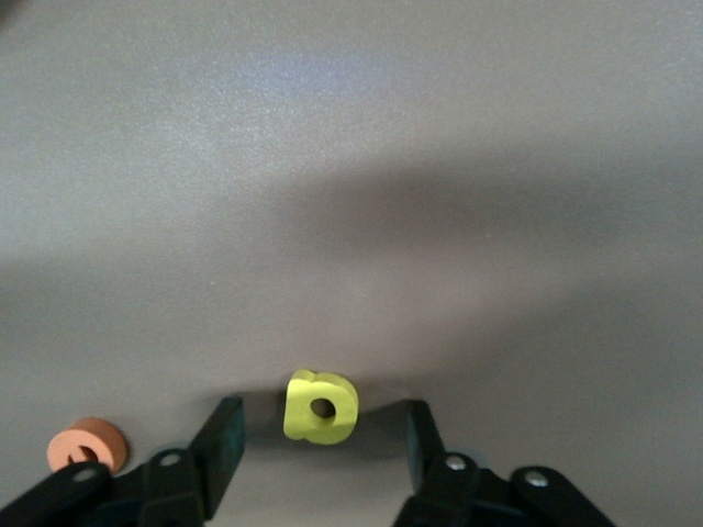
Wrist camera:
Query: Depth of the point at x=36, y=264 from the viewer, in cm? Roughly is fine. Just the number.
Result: 15
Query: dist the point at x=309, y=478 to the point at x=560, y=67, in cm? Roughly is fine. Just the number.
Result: 16
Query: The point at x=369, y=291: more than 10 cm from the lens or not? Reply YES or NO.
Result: YES
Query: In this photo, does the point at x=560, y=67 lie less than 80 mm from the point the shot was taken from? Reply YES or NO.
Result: NO
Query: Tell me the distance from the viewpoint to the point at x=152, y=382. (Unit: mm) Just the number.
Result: 154
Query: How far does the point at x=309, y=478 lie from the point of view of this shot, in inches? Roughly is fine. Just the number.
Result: 6
